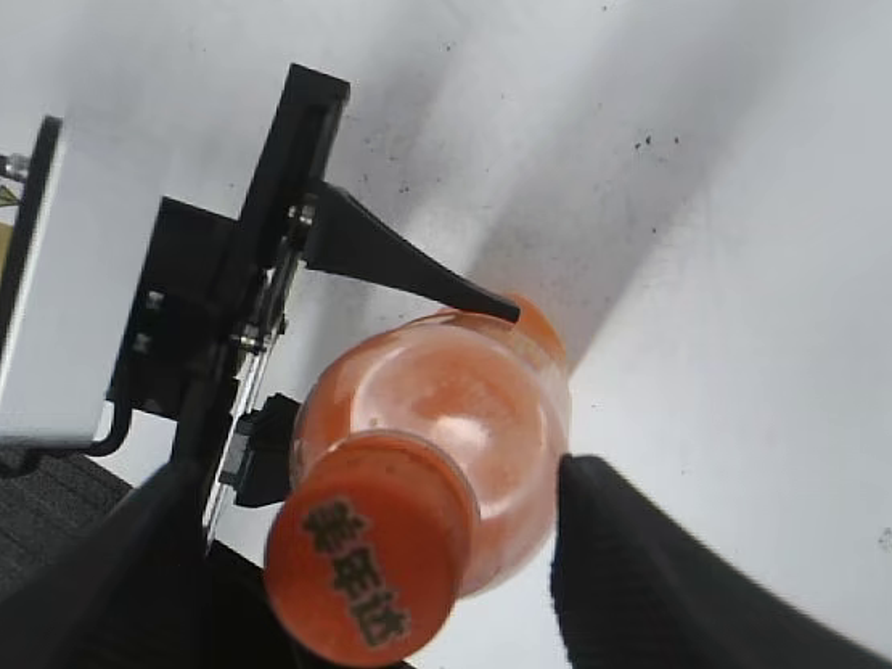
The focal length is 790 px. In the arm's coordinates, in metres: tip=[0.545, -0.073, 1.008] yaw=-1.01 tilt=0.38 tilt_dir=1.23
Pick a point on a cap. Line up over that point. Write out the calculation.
Cap: pixel (367, 555)
Going straight down, the gripper lands at: (381, 521)
Error right in the picture ≈ 0.000 m
Error up in the picture ≈ -0.002 m
Picture right, in the arm's axes = (cos(yaw), sin(yaw)) = (cos(-1.01), sin(-1.01)) = (0.532, -0.847)
Picture up, in the arm's axes = (-sin(yaw), cos(yaw)) = (0.847, 0.532)
Move = error right × picture right + error up × picture up = 0.000 × (0.532, -0.847) + (-0.002) × (0.847, 0.532) = (-0.002, -0.001) m
New position = tip + move = (0.545, -0.073) + (-0.002, -0.001) = (0.543, -0.074) m
Length of the move = √((-0.002)² + (-0.001)²) = 0.002 m
Lined up before moving (within 0.02 m)? 0.002 < 0.02, so yes
